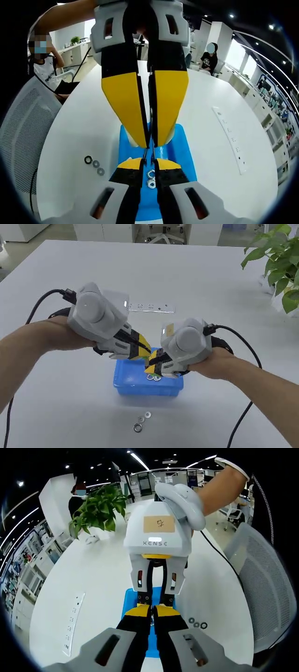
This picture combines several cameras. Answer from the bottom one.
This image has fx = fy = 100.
Question: Tell me the distance from the viewpoint to the spot at (93, 590). Tell me briefly.
Answer: Looks like 33 cm.

Question: How much extra depth does the spot at (115, 573) have over the spot at (166, 505)? Tell me briefly.
Answer: Something like 29 cm.

Question: Please identify which of the spot at (212, 577) and the spot at (183, 550) is nearest the camera. Answer in a sentence.
Answer: The spot at (183, 550) is closest.

Question: Check: the spot at (147, 594) nearer than 19 cm to camera? Return a boolean.
Answer: true

Question: Find the distance between the spot at (102, 616) and the camera. Tell me briefly.
Answer: Depth: 25 cm.

